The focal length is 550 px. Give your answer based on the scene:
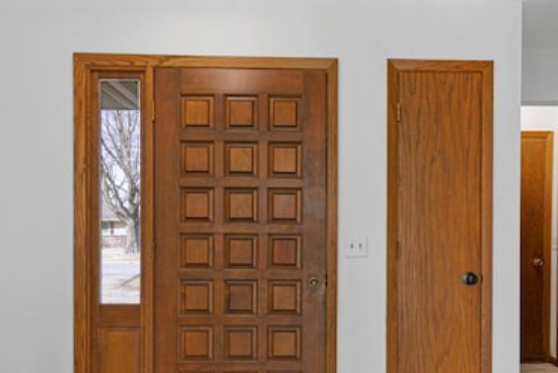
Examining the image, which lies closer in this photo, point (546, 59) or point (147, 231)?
point (147, 231)

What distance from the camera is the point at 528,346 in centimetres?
487

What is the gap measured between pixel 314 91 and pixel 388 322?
1.28 m

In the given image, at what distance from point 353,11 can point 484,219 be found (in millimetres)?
1306

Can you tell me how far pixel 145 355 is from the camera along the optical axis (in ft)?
9.54

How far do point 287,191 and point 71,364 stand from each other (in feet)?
4.73

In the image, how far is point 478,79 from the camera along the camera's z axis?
294 centimetres

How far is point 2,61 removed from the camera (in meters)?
3.01

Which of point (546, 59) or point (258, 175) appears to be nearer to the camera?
point (258, 175)

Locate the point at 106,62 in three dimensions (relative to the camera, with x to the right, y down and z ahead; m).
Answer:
(-0.89, -0.64, 3.00)

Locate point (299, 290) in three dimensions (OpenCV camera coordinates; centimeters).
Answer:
(11, 55, 290)

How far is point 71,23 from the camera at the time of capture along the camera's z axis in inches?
119

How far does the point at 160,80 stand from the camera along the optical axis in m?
2.99

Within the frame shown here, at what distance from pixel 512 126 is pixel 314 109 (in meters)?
1.06

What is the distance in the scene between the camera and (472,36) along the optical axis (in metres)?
2.94

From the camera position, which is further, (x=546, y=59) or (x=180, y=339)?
(x=546, y=59)

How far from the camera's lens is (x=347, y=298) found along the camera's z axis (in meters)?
2.88

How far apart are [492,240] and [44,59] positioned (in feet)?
8.31

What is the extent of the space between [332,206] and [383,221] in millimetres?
285

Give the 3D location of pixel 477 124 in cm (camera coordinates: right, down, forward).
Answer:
(107, -33, 292)

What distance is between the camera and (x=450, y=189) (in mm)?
2903
